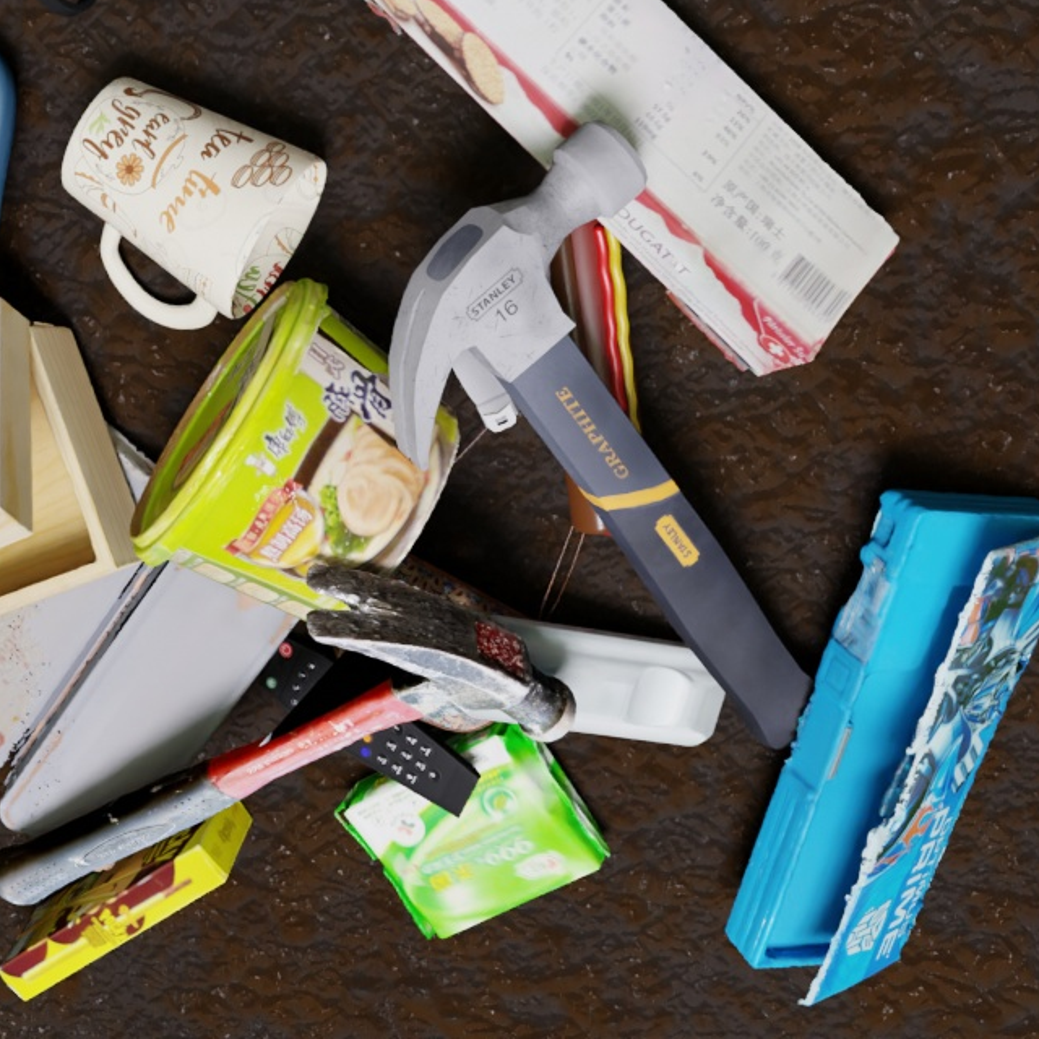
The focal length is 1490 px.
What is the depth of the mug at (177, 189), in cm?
68.3
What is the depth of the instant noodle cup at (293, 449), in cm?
66.7
